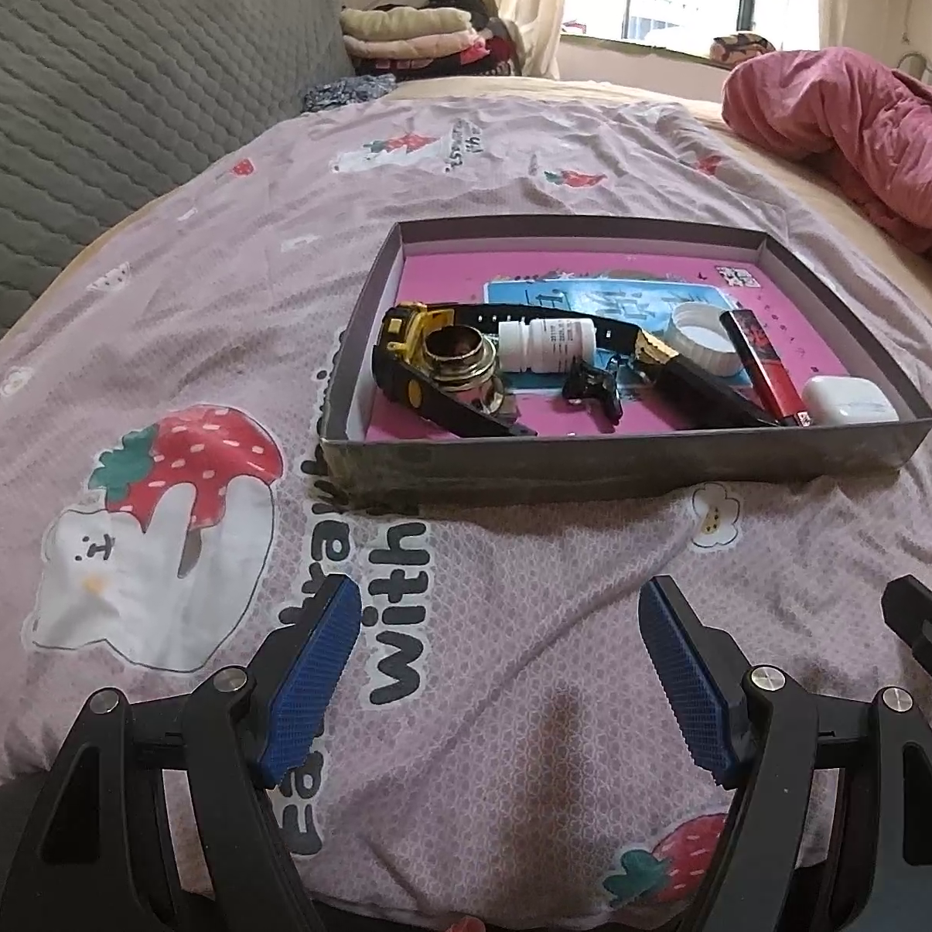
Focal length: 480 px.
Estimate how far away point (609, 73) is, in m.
2.079
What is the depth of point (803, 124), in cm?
61.0
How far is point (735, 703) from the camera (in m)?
0.068
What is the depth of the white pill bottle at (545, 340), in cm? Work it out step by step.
True size ~ 2.7 cm
Edges: (545, 319), (547, 374)
Size in pixels = sqrt((547 - 545)**2 + (374 - 319)**2) = 55 px
Distance = focal length * true size / size in pixels = 480 * 2.7 / 55 = 23.6 cm
